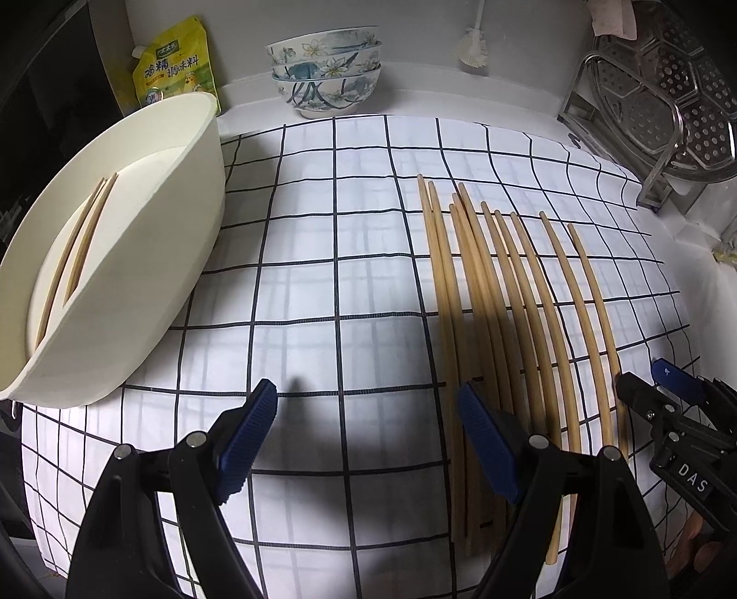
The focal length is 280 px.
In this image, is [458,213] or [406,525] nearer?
[406,525]

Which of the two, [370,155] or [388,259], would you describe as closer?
[388,259]

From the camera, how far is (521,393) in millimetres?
128

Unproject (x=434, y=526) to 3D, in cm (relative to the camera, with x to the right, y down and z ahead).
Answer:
(3.1, 10.2, 10.1)

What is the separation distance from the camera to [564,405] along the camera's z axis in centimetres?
12.6

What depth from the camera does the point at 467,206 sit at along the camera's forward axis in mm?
188

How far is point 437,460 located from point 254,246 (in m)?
0.163

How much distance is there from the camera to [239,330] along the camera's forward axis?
14.4cm

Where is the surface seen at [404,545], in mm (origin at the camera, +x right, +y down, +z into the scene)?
(17, 110, 96)

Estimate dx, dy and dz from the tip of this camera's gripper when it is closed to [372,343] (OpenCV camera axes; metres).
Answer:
(0.002, -0.017, 0.012)

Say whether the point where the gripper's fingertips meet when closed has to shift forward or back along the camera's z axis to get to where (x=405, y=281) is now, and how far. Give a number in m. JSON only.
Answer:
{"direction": "forward", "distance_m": 0.029}

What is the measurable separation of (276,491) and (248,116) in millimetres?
388

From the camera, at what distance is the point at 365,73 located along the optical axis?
0.661ft

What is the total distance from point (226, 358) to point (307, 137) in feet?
0.647

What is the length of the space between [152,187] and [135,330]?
0.155 m

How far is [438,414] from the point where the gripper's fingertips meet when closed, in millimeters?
38

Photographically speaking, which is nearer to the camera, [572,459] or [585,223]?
[572,459]

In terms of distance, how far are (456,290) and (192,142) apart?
6.40 inches

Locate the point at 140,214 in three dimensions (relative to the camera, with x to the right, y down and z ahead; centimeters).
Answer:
(-9.0, -3.7, 8.0)

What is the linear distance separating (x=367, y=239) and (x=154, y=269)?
4.87 inches

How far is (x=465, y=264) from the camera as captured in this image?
0.540 ft

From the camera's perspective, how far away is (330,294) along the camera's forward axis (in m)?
0.155

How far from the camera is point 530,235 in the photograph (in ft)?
0.596

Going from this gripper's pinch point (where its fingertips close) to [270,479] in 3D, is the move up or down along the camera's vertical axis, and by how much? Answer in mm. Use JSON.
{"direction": "down", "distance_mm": 46}

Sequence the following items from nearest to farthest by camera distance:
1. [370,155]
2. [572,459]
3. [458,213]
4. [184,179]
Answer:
[572,459]
[184,179]
[458,213]
[370,155]

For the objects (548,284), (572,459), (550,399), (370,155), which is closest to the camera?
(572,459)

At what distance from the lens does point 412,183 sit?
199 mm
